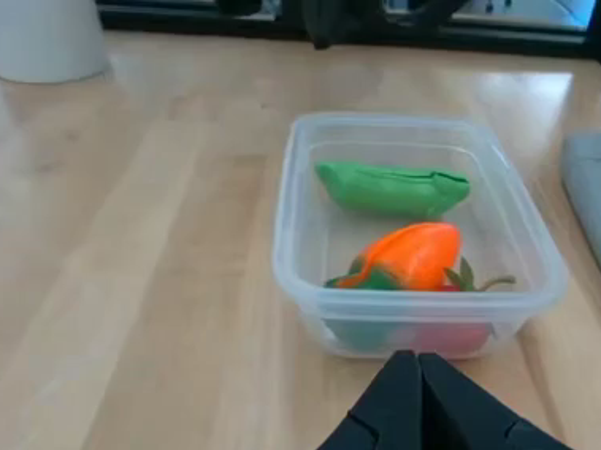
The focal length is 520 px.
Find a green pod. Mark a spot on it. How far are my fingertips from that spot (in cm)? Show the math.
Where the fingertips would meet: at (422, 379), depth ≈ 11.0 cm
Green pod: at (395, 187), depth ≈ 30.7 cm
Ahead = object depth − fingertip depth = 30.7 − 11.0 = 19.7 cm
Right of the fingertips ≈ 0.2 cm
Down from the fingertips ≈ -8.0 cm
Straight-line distance = √(ahead² + right² + down²) = √(19.7² + 0.2² + (-8.0)²) = 21.3 cm
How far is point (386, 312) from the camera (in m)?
0.199
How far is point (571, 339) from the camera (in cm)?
25.4
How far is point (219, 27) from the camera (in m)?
0.570
